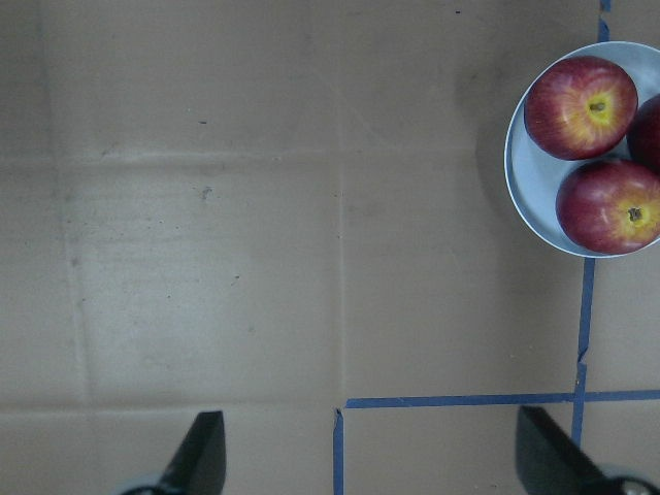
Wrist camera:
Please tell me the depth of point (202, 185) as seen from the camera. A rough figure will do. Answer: About 17 inches
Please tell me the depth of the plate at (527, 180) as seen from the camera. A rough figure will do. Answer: About 17 inches
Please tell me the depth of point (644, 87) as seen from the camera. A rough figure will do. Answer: About 16 inches
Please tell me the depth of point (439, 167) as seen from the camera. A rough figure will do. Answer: About 17 inches
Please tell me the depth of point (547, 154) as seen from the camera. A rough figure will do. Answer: About 16 inches
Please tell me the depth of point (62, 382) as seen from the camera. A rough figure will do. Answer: About 18 inches
